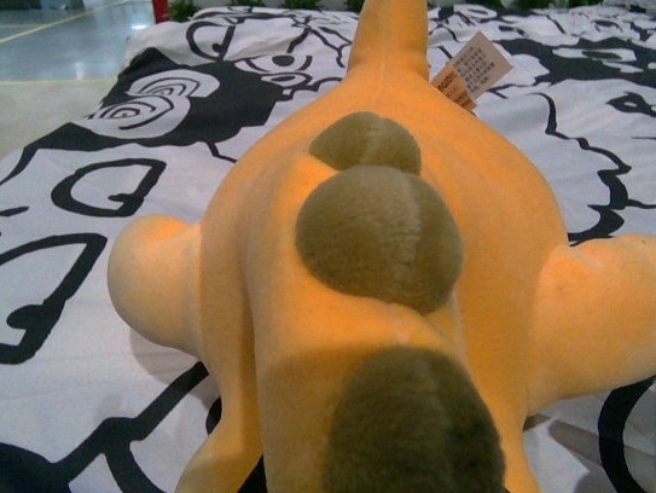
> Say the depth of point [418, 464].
5.0 centimetres or so.
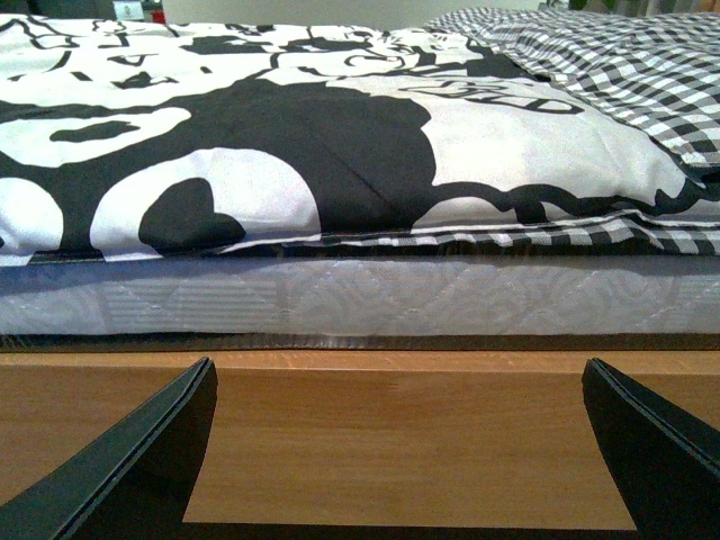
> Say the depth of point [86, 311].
24.3 centimetres or so.
